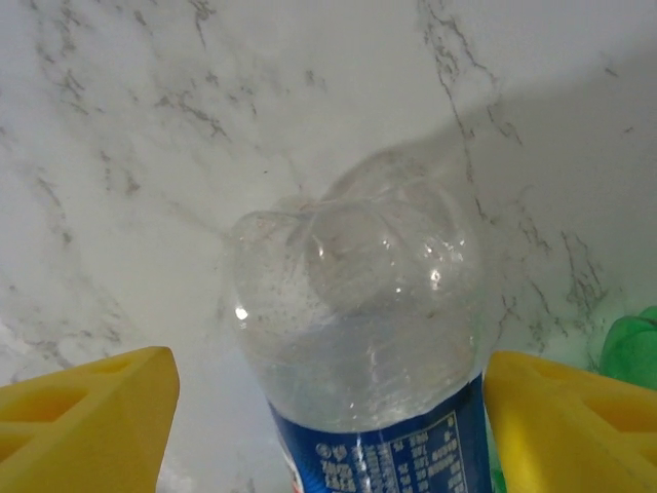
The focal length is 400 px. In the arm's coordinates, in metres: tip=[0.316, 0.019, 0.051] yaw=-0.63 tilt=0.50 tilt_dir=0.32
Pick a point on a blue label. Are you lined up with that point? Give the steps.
Blue label: pixel (434, 452)
Going straight down, the gripper lands at: (295, 321)
Offset right in the image ≈ 0.017 m
Offset up in the image ≈ -0.013 m
Image right, in the arm's axes = (cos(yaw), sin(yaw)) = (cos(-0.63), sin(-0.63)) = (0.808, -0.589)
Image up, in the arm's axes = (-sin(yaw), cos(yaw)) = (0.589, 0.808)
Move = offset right × image right + offset up × image up = 0.017 × (0.808, -0.589) + (-0.013) × (0.589, 0.808) = (0.006, -0.021) m
New position = tip + move = (0.316, 0.019) + (0.006, -0.021) = (0.322, -0.002) m
Length of the move = √(0.006² + (-0.021)²) = 0.022 m
Lined up (within 0.02 m)? 0.022 ≥ 0.02, so no
